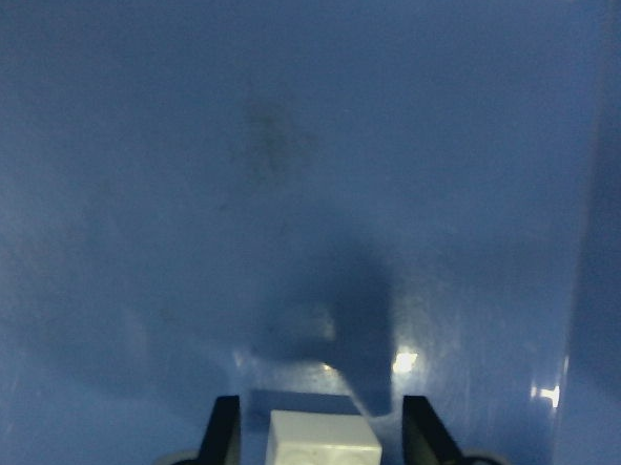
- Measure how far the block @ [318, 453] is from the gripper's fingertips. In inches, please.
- 0.6 in
